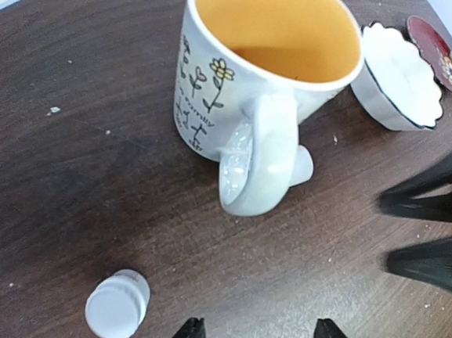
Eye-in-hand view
On which side should I place a label so it sits over the white bottle at (115, 307), left or right?
[A] right
[B] left
B

Would the NumPy slice img[:, :img.shape[1] // 2] include the white bottle at (115, 307)?
[A] yes
[B] no
A

Which way should the gripper drift, left or right, to steer clear of the white scalloped dish at (395, 88)?
[A] right
[B] left
B

